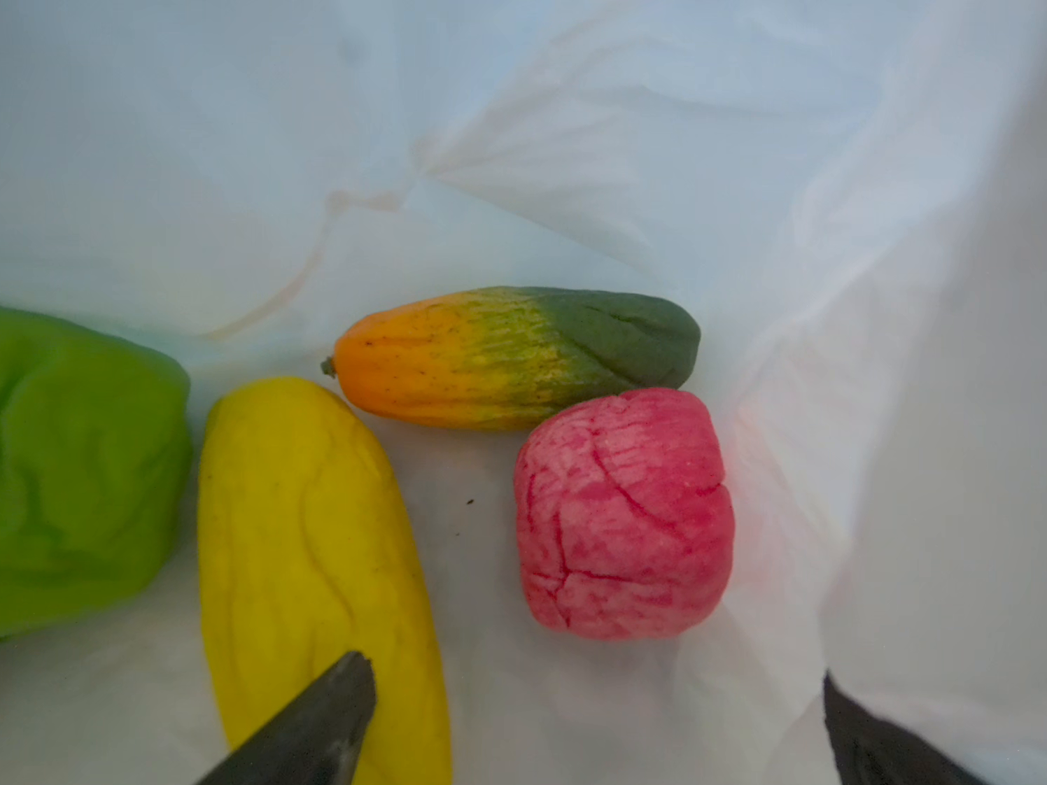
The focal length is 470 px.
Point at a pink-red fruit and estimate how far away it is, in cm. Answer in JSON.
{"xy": [622, 515], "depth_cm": 12.3}
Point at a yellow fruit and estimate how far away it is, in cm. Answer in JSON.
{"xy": [318, 567], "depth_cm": 11.0}
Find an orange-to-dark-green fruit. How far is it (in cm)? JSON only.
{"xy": [514, 355], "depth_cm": 14.1}
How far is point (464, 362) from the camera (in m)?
0.140
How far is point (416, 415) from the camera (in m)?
0.143
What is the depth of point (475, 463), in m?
0.174
